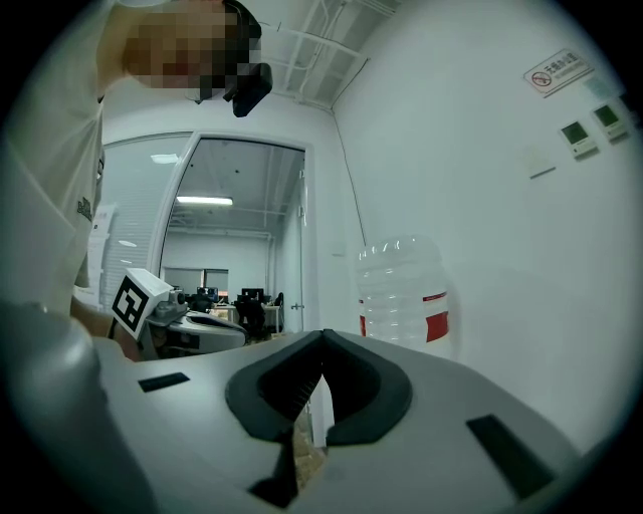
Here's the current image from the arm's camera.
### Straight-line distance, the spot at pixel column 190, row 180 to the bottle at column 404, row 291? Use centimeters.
About 442.2 centimeters

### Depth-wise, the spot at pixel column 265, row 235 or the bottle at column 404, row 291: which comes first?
The bottle at column 404, row 291

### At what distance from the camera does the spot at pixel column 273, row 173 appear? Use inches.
About 104.5 inches

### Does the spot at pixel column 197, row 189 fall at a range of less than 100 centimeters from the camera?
No

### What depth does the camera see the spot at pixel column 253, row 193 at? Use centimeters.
About 336.3 centimeters

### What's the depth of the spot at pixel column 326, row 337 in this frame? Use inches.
About 3.9 inches

